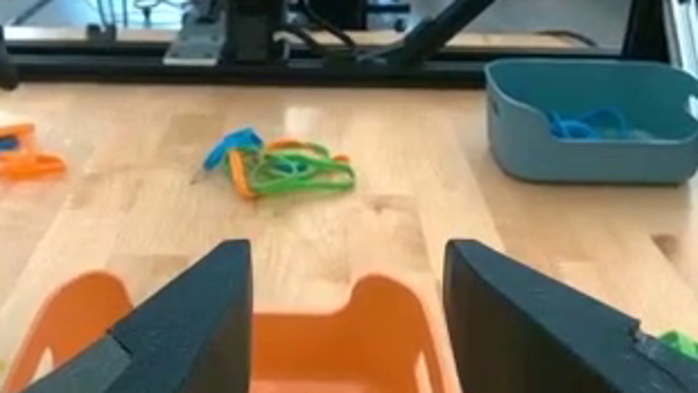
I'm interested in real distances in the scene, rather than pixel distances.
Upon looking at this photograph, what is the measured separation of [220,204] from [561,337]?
1.379ft

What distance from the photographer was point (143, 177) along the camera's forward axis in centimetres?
50.9

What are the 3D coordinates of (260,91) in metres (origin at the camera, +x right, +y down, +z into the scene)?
(-0.081, -0.096, 0.664)

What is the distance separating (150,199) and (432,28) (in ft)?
1.043

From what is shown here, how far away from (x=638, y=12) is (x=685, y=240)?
27.8 centimetres

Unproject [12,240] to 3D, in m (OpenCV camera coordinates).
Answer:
(-0.205, 0.027, 0.431)

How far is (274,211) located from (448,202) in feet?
0.384

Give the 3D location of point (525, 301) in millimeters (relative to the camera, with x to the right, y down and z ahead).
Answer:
(20, 12, 85)

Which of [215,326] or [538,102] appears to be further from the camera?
[538,102]

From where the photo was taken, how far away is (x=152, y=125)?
58.8 centimetres

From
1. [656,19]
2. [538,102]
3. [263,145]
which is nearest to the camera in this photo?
[263,145]

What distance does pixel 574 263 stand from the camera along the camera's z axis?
0.444 m

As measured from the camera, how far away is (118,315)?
316mm

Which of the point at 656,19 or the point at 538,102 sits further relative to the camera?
the point at 656,19

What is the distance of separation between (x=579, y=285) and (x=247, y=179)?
217 millimetres

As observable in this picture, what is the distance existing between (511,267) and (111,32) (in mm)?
738

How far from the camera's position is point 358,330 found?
0.326 metres

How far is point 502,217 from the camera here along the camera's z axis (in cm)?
48.5

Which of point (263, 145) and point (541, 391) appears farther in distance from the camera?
point (263, 145)

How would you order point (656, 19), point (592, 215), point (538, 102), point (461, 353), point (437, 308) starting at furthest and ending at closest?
point (656, 19), point (538, 102), point (592, 215), point (437, 308), point (461, 353)

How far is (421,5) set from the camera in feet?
3.338

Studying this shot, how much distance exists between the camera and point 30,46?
69.9cm

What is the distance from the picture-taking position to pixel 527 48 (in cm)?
74.3
